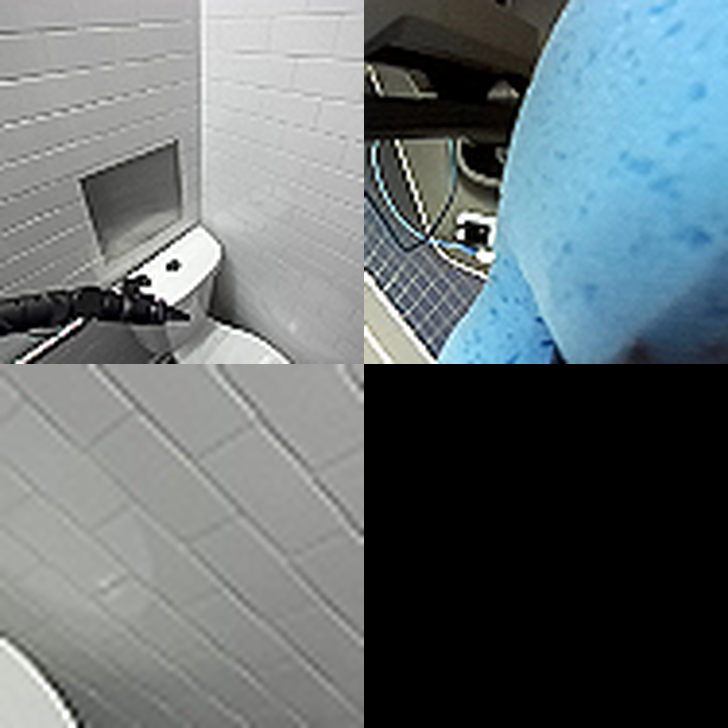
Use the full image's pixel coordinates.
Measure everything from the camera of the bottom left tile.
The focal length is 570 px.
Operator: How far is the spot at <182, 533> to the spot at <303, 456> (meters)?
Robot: About 0.15 m.
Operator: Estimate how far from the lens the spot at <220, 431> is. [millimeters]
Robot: About 536 mm.
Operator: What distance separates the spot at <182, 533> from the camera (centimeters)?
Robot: About 62 cm.
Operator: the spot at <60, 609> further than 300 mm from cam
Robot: Yes.
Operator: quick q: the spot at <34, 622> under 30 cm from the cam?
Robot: No.
